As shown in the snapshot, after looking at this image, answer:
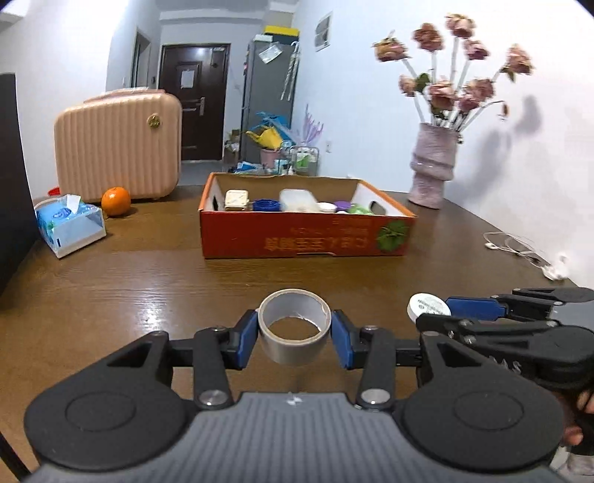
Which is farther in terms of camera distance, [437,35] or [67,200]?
[437,35]

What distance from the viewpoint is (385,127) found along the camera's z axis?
1.300m

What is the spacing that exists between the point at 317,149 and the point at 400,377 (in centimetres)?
218.9

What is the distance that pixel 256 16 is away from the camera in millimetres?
3322

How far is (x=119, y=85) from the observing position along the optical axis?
2207mm

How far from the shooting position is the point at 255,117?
9.295 feet

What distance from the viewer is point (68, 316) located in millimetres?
230

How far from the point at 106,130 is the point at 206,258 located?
1.254 ft

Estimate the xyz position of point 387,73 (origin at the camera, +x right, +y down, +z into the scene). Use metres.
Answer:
(0.486, -0.916, 1.197)

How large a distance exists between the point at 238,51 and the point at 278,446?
5.090 metres

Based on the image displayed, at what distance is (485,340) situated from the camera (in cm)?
12.7

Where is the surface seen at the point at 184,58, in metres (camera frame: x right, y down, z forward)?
(-1.856, -3.155, 3.580)

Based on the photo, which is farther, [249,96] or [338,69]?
[249,96]

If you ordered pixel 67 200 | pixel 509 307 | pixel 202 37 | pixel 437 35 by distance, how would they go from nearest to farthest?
pixel 509 307 < pixel 67 200 < pixel 437 35 < pixel 202 37

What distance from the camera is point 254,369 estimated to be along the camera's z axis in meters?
0.226

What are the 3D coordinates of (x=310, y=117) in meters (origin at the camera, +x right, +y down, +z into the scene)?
(0.138, -1.201, 2.369)

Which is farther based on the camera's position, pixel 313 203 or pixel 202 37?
pixel 202 37

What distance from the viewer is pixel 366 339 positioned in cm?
10.0

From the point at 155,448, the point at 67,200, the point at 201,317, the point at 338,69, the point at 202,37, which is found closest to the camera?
the point at 155,448

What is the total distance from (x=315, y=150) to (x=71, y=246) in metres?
2.095

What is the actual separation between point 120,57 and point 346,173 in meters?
2.722

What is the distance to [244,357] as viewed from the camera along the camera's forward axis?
0.321 feet

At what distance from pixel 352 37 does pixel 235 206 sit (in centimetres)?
173.6
